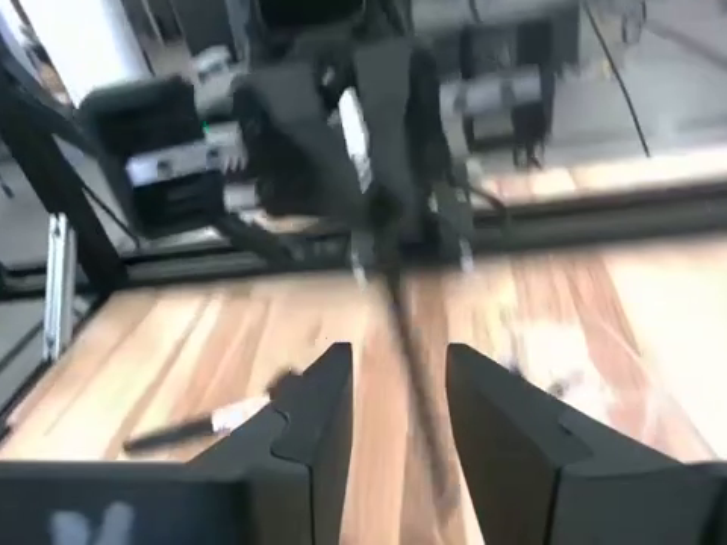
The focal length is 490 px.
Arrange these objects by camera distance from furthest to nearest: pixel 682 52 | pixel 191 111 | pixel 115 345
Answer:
1. pixel 682 52
2. pixel 115 345
3. pixel 191 111

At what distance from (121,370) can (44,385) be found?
0.078 m

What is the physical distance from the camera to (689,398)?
0.311 metres

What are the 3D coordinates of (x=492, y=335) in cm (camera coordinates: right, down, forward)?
(10.3, 5.0, 39.2)

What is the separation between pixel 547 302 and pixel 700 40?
3799 millimetres

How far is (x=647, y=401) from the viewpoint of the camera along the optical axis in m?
0.315

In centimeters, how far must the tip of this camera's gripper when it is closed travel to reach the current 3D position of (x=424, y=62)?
12.3

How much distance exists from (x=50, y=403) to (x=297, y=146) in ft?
1.348

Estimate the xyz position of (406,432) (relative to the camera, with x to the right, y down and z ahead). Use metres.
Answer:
(0.029, 0.108, 0.333)

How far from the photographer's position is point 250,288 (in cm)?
51.9

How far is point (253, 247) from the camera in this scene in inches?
19.95

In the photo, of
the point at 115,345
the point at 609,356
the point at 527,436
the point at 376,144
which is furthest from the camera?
the point at 115,345

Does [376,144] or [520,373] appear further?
[520,373]

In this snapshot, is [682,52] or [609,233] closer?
[609,233]

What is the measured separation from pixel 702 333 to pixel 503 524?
1.157 ft

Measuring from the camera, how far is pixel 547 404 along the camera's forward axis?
0.075m

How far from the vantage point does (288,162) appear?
0.167m

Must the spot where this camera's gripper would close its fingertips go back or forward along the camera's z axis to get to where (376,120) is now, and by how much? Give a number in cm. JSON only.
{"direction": "forward", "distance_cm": 4.1}

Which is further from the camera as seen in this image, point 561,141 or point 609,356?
point 561,141

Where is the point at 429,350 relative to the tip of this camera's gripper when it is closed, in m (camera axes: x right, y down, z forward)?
(0.044, 0.043, 0.283)

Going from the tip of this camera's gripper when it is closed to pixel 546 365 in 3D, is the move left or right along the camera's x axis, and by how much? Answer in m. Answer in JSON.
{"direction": "right", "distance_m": 0.124}

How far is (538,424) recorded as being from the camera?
69 millimetres

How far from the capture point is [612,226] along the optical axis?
45.8cm

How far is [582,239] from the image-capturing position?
46.1 centimetres

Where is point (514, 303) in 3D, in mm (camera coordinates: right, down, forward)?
(127, 26, 417)

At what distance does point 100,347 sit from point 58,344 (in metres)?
0.047

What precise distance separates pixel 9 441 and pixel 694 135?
282.9cm
